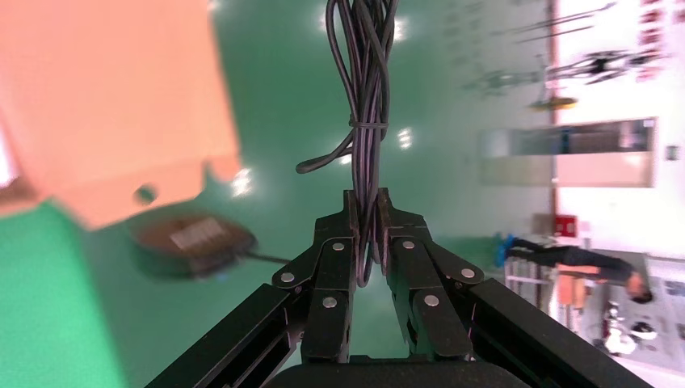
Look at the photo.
Prompt: How far back from the lens is the spot at pixel (106,229)?
Response: 43.7 centimetres

Prompt: Pick the nearer of the mouse and the spot at pixel (10,170).
Response: the spot at pixel (10,170)

Prompt: nearer the camera? the spot at pixel (69,193) or the spot at pixel (249,185)
Response: the spot at pixel (69,193)

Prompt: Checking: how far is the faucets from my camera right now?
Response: This photo doesn't show any faucets.

